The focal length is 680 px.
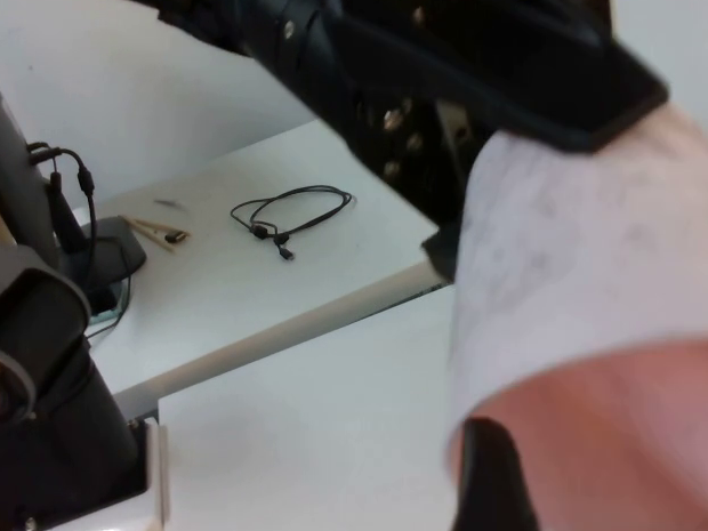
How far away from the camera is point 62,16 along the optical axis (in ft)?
4.303

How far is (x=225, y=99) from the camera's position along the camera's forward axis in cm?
138.0

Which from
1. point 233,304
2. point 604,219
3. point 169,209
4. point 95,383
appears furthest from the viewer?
point 169,209

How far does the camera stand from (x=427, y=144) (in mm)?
212

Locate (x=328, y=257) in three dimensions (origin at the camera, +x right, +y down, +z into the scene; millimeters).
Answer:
(-30, -9, 804)

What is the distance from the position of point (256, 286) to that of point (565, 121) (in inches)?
26.07

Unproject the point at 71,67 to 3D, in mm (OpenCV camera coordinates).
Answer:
(-560, -391, 1371)

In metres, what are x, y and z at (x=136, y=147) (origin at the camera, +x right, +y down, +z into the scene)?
(-0.461, -0.250, 1.462)

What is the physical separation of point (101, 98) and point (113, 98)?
2.6cm

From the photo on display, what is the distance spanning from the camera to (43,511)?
46.3cm

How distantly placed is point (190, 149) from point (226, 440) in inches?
39.63

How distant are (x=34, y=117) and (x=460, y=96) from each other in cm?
147.3

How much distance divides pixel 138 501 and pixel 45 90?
1155mm

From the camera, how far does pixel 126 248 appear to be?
36.90 inches

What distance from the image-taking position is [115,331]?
77.8 centimetres

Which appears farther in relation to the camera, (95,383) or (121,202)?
(121,202)

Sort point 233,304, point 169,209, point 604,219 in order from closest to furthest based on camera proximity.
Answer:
point 604,219 < point 233,304 < point 169,209

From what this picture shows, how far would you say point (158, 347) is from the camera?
28.55 inches

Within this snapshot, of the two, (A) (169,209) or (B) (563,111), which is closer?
(B) (563,111)

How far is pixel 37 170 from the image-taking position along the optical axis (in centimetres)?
88.8

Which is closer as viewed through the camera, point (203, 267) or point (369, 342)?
point (369, 342)

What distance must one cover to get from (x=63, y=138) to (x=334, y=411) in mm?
1157

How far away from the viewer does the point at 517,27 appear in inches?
6.69
